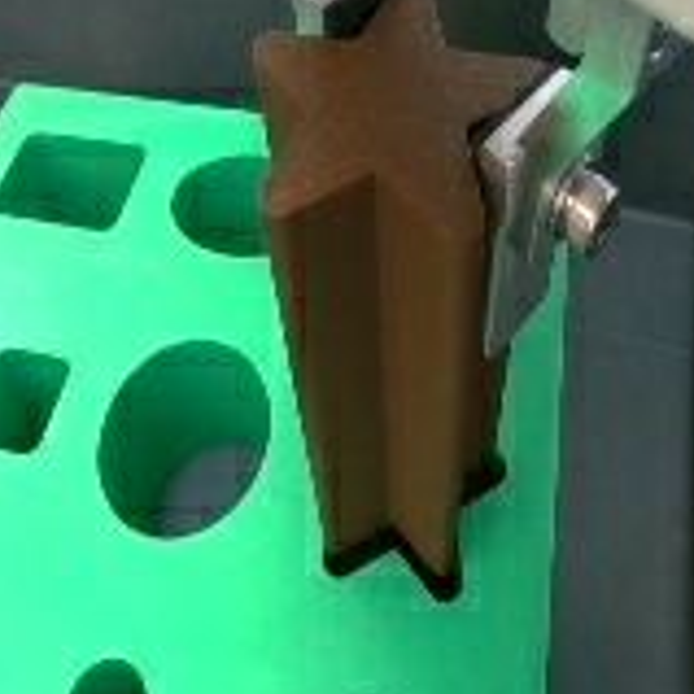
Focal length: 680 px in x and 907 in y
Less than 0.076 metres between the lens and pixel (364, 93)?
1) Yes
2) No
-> 2) No
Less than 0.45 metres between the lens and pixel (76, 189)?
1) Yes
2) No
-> 1) Yes
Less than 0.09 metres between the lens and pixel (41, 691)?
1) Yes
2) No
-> 2) No
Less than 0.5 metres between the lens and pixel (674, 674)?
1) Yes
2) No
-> 1) Yes
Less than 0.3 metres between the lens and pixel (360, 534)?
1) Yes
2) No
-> 1) Yes
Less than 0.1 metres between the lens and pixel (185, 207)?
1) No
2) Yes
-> 1) No
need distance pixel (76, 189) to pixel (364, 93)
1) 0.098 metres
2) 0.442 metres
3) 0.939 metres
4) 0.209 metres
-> 4) 0.209 metres
